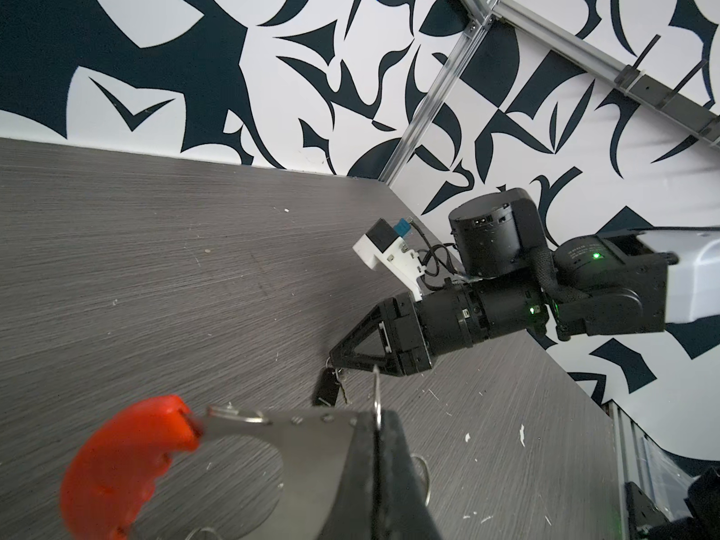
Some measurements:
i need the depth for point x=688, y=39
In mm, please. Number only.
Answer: 472
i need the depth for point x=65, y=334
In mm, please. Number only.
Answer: 232
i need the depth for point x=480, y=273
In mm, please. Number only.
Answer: 257
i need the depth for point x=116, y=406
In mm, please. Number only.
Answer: 220
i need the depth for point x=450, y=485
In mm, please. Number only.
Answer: 307
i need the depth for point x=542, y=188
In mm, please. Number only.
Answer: 645
